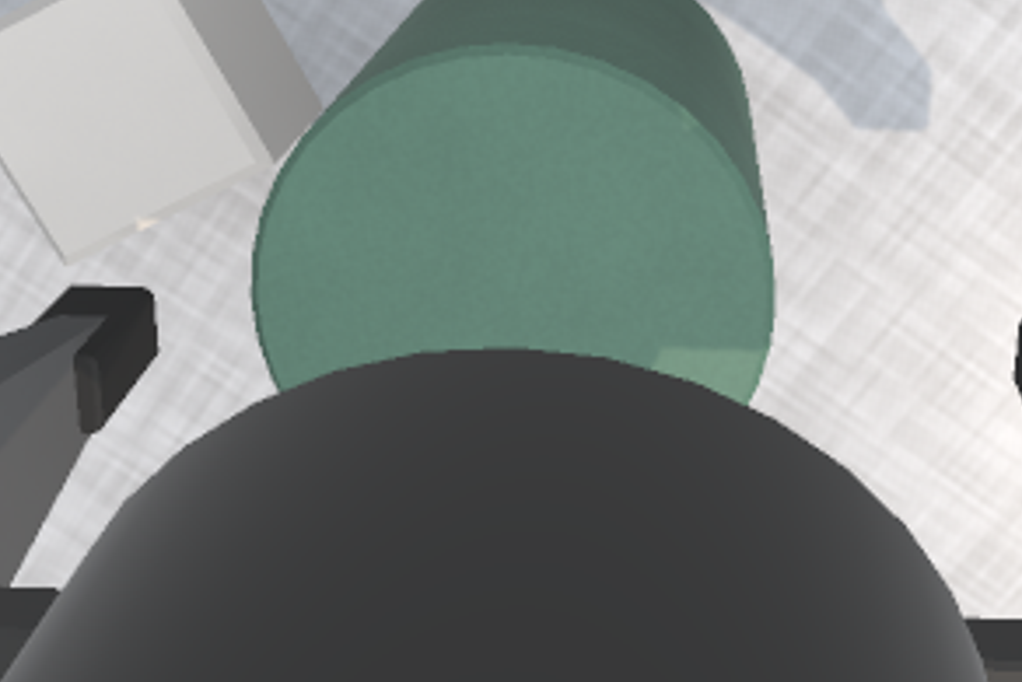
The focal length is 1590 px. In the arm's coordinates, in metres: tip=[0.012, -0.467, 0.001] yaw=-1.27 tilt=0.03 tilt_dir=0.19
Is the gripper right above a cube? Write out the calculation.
Cube: pixel (134, 89)
Going straight down, the gripper lands at: (603, 226)
Error right in the image ~ -0.053 m
Error up in the image ~ 0.025 m
Image right, in the arm's axes = (cos(yaw), sin(yaw)) = (cos(-1.27), sin(-1.27)) = (0.296, -0.955)
Image up, in the arm's axes = (-sin(yaw), cos(yaw)) = (0.955, 0.296)
Move = error right * image right + error up * image up = -0.053 * (0.296, -0.955) + 0.025 * (0.955, 0.296) = (0.008, 0.058) m
New position = tip + move = (0.012, -0.467) + (0.008, 0.058) = (0.020, -0.409) m
Length of the move = sqrt(0.008**2 + 0.058**2) = 0.059 m
Lined up (within 0.02 m)? 0.059 >= 0.02, so no
